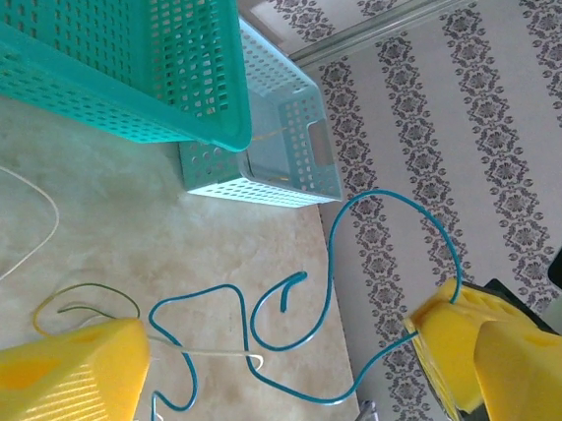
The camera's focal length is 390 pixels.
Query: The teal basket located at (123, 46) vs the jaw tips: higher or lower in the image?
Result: higher
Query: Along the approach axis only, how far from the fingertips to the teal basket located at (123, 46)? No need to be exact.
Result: 34 centimetres
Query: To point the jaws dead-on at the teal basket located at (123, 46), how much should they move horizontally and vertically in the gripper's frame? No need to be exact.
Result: 19 centimetres left, then 4 centimetres up
